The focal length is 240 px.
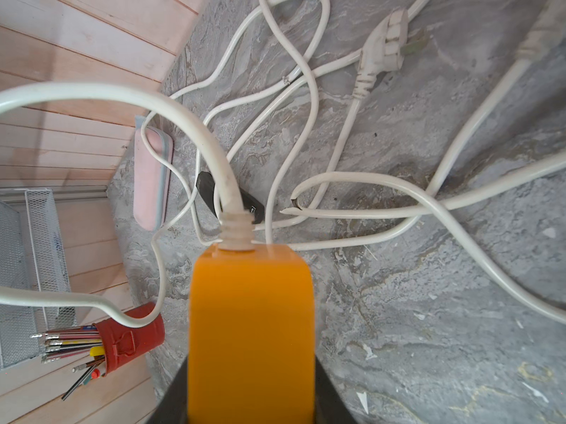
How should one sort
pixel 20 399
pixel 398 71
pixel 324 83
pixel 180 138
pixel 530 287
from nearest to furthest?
pixel 530 287 → pixel 398 71 → pixel 324 83 → pixel 180 138 → pixel 20 399

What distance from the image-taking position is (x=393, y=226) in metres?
0.215

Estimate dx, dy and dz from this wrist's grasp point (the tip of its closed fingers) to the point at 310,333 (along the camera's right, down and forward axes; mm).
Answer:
(19, -20, -33)

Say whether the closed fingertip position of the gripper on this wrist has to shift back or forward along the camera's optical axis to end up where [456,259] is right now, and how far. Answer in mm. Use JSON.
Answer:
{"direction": "forward", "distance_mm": 99}

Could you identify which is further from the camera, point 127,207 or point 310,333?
point 127,207

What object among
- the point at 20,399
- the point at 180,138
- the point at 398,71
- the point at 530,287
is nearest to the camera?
the point at 530,287

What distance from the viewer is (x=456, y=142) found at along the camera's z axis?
182 mm

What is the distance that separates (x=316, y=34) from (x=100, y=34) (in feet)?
1.044

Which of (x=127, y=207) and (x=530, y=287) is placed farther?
(x=127, y=207)

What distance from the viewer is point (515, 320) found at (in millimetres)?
180

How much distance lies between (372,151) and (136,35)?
382mm

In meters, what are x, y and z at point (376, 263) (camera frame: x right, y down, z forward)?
(0.081, 0.043, 0.226)

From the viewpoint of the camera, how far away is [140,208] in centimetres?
41.2

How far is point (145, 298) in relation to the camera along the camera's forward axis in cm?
52.6

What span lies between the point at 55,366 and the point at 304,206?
674mm

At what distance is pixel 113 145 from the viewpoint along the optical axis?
0.503 meters

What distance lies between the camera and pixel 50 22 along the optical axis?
272mm

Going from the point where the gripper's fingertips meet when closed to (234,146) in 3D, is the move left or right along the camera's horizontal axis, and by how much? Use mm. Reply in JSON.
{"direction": "left", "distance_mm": 54}

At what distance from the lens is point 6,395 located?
41.4 cm

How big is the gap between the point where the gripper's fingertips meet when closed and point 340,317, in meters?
0.178

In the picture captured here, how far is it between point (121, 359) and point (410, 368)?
0.468 m

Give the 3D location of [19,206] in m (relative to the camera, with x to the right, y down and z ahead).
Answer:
(-0.622, -0.011, 0.481)

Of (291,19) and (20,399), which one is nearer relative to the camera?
(291,19)

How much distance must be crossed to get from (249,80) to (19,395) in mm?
730

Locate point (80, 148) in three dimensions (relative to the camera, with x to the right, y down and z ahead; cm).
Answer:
(-45.0, -13.1, 47.0)

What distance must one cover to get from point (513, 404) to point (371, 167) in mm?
180

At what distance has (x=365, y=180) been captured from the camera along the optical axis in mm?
211
